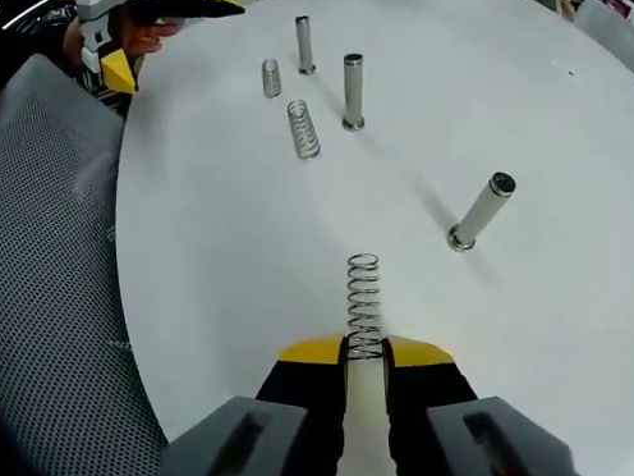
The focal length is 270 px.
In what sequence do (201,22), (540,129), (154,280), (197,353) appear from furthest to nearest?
(201,22) → (540,129) → (154,280) → (197,353)

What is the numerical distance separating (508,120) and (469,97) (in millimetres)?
46

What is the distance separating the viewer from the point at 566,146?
177mm

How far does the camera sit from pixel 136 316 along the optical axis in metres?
0.145

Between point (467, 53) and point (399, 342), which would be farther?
point (467, 53)

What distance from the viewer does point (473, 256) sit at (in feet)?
0.457

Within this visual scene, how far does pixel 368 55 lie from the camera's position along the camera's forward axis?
0.262m

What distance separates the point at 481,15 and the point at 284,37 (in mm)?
456

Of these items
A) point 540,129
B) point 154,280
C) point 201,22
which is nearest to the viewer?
point 154,280

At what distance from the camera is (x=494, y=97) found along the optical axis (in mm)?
214

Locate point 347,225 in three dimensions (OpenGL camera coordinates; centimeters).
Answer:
(1.8, 0.7, -15.8)

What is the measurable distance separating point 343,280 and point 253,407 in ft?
0.290

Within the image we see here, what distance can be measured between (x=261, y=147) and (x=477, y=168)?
0.165 m

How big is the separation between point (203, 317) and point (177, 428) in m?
0.071

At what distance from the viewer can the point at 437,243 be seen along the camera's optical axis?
0.146 metres

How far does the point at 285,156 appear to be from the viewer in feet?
0.625

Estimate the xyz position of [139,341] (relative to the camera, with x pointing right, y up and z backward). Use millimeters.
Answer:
(-115, -65, -136)

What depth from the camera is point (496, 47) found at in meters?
0.290

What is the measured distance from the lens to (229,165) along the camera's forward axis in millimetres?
193

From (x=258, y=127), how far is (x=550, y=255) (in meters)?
0.243

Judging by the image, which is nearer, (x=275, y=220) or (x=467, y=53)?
(x=275, y=220)

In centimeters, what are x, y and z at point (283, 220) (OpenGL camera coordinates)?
(-2.1, 1.0, -16.4)

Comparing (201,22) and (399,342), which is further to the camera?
(201,22)
